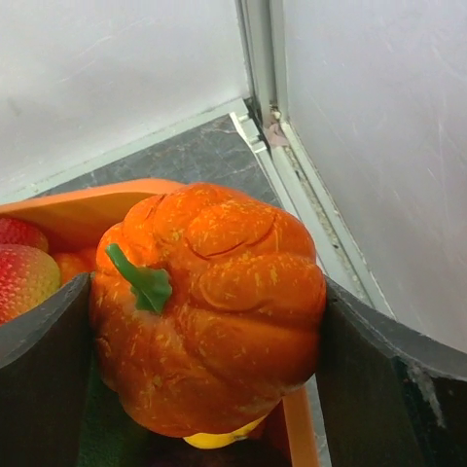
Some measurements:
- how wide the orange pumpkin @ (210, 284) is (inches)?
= 2.6
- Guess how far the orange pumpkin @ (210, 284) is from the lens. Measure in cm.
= 10.3
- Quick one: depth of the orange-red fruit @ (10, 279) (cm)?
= 15.9
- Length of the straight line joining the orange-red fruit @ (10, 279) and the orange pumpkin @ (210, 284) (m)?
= 0.094
